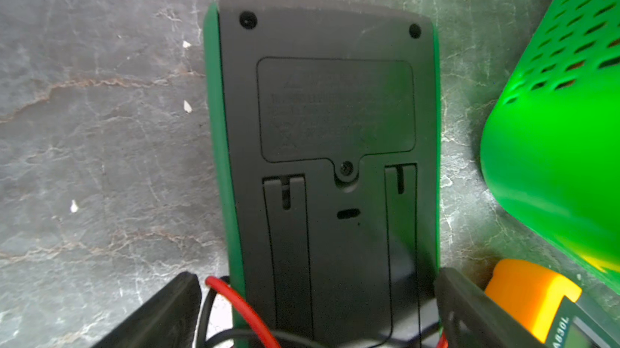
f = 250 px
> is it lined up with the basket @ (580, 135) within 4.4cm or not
nope
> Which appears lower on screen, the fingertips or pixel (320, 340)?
Pixel (320, 340) is lower in the image.
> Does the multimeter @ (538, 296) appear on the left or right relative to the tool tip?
Right.
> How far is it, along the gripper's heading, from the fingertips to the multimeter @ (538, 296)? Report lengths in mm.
I'd say 8mm.
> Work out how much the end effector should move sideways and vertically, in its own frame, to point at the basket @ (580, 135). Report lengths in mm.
Shift 79mm right and 57mm up.
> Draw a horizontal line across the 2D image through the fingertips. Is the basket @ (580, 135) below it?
Nope.
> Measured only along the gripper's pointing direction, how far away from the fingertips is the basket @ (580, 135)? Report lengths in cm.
Estimated 0.6cm.
